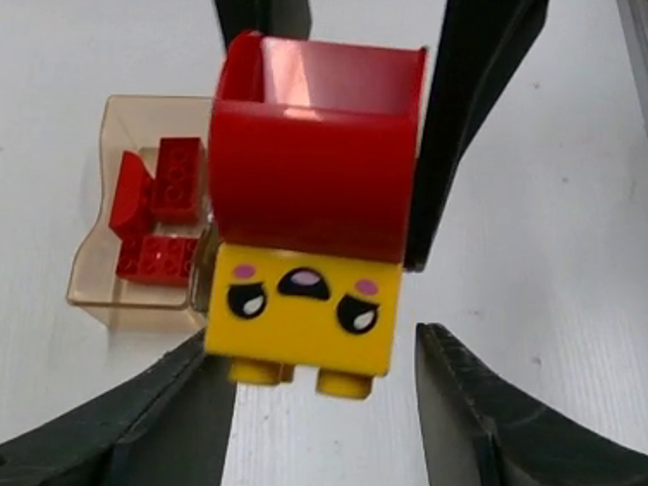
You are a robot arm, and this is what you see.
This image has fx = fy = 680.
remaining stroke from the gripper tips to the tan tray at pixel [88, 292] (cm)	18.6
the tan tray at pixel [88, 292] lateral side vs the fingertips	left
